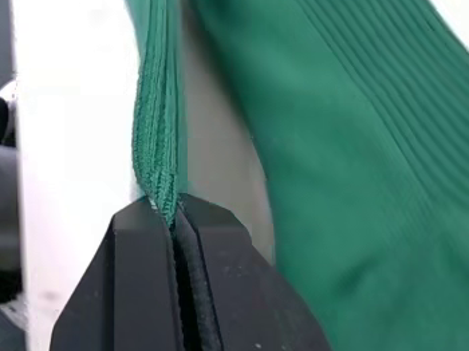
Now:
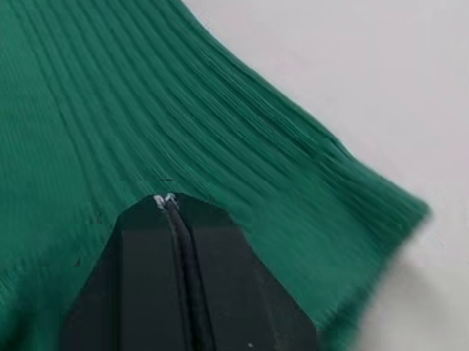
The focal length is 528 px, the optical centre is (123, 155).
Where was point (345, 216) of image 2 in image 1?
out of view
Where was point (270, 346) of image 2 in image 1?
on the gripper
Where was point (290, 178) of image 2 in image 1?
out of view
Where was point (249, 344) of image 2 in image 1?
on the gripper
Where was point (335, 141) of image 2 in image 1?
out of view
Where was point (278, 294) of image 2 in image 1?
on the gripper
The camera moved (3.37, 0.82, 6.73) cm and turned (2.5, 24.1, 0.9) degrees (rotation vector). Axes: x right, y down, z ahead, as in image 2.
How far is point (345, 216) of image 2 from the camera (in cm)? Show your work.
In image 1: out of view, so can't triangulate
Depth by eye: about 9.5 cm
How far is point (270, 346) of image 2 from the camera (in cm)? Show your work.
In image 1: it moves with the camera, so can't triangulate
Depth by eye: about 5.9 cm
